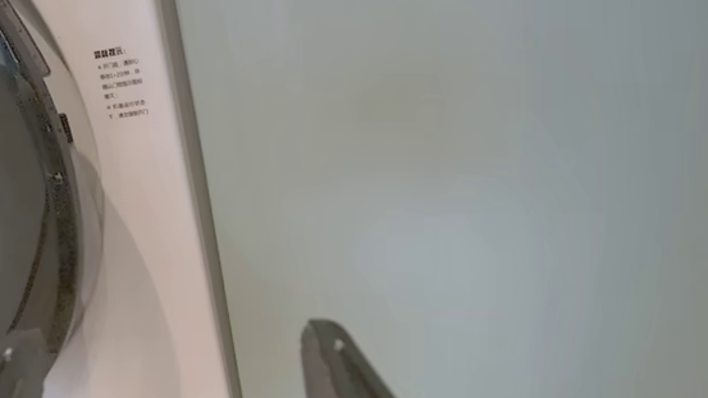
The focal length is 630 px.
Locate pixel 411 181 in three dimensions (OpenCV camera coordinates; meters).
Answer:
(0.034, -0.011, 0.436)

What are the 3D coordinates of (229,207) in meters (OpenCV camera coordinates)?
(-0.086, 0.006, 0.437)

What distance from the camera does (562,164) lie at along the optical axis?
17.24 inches

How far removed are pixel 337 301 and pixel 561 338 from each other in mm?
158

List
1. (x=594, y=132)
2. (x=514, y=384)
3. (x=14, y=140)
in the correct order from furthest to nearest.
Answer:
(x=514, y=384)
(x=594, y=132)
(x=14, y=140)

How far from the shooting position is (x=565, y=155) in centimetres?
43.5

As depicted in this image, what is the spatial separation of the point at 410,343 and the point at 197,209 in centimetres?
18.9

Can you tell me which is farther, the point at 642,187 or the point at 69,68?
the point at 642,187

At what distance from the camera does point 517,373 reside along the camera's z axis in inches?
19.76

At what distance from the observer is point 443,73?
41.0cm

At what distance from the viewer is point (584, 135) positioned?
431mm

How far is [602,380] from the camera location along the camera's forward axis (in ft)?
1.663

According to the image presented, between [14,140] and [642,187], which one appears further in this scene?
[642,187]

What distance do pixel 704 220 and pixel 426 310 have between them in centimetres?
17.6

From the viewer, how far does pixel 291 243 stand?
451 mm

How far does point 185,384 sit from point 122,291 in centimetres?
10.2

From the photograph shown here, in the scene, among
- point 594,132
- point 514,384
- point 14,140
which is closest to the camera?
point 14,140

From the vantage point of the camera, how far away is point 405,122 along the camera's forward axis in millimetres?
420

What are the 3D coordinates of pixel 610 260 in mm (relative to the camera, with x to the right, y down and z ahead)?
(162, 42, 466)

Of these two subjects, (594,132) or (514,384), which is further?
(514,384)

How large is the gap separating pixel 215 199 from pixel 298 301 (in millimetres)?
102

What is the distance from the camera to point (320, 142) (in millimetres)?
423

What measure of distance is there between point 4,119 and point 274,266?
8.42 inches
